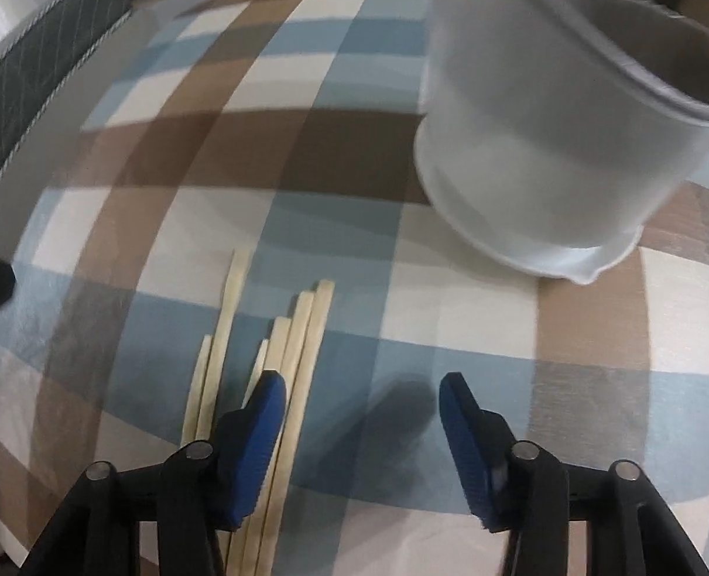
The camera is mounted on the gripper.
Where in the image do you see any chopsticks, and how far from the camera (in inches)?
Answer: (295,348), 5.5 inches
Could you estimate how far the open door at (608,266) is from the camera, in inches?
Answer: I'd need a view that shows the open door, and this one doesn't.
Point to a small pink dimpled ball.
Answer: This photo doesn't show any small pink dimpled ball.
